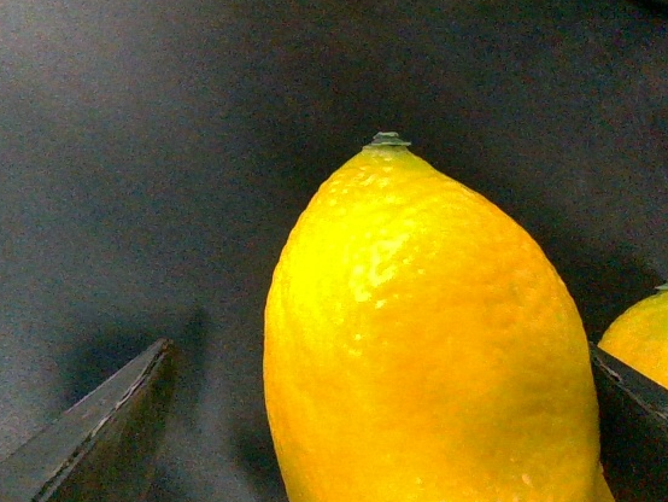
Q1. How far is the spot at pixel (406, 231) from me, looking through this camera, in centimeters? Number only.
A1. 7.4

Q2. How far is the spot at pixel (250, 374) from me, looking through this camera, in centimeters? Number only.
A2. 12.0

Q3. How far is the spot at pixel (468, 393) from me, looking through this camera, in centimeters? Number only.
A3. 6.9

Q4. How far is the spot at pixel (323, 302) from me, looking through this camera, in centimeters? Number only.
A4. 7.5

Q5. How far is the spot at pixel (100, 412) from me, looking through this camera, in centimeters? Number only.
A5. 7.5

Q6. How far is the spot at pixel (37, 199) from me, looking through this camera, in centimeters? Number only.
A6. 11.6

